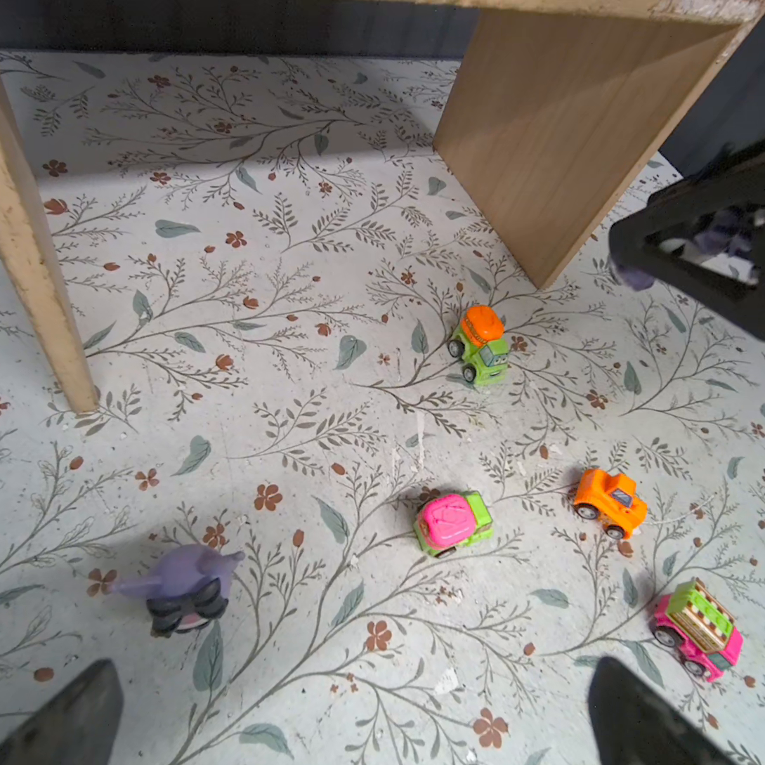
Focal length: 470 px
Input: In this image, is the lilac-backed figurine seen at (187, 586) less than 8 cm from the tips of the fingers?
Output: Nope.
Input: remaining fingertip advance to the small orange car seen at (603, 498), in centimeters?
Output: 19.6
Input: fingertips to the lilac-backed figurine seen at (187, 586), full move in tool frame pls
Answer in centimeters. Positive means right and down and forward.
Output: -6.9, 6.4, 8.9
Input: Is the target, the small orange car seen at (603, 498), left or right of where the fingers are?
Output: right
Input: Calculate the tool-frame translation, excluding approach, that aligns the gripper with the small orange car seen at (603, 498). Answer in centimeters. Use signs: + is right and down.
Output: 17.0, 10.1
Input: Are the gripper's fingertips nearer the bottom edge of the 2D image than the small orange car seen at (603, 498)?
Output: Yep.
